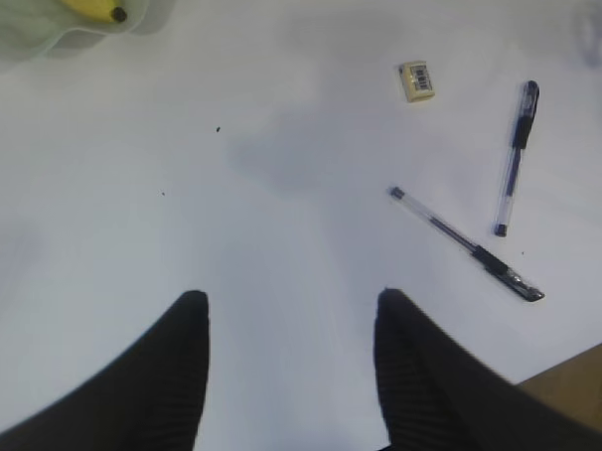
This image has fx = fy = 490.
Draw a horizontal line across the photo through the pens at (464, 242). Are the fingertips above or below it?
Below.
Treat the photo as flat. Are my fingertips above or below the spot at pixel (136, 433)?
Above.
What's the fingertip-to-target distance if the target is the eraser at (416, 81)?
34.2 centimeters.
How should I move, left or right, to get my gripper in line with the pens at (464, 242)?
Right.
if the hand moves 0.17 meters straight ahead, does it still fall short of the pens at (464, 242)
Yes.
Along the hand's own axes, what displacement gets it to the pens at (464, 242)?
14.4 centimeters to the right; 10.8 centimeters down; 26.3 centimeters forward.
